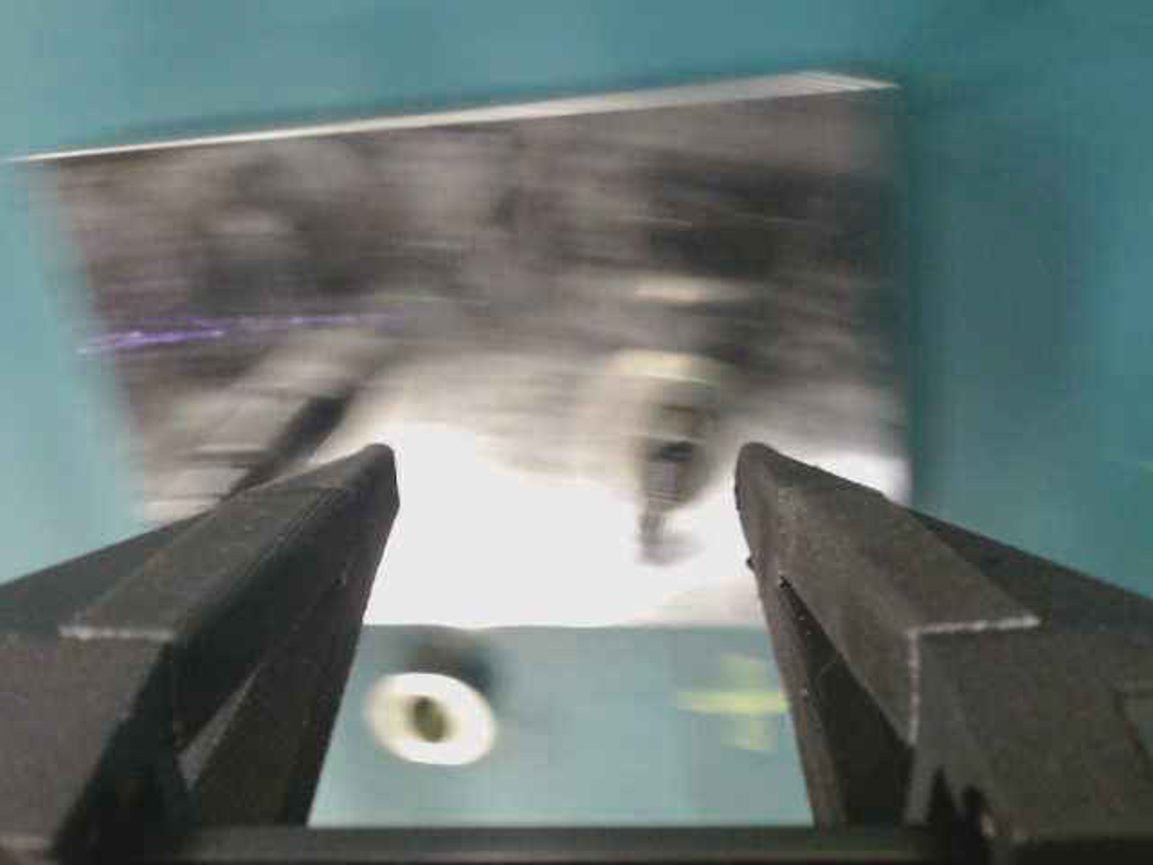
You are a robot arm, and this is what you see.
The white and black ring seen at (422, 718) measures 32 millimetres across.
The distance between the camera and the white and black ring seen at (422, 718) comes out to 275 millimetres.
